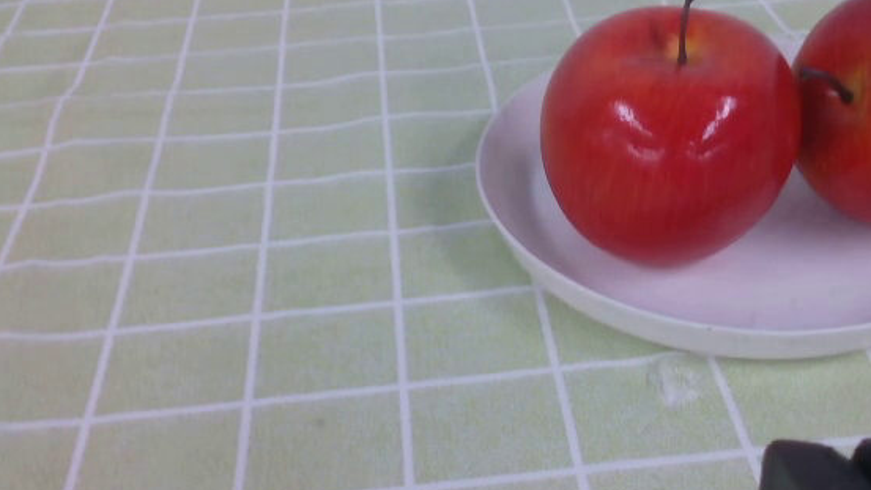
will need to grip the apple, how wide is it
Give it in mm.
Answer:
roughly 78 mm
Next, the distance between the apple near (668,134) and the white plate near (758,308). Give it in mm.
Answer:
roughly 68 mm
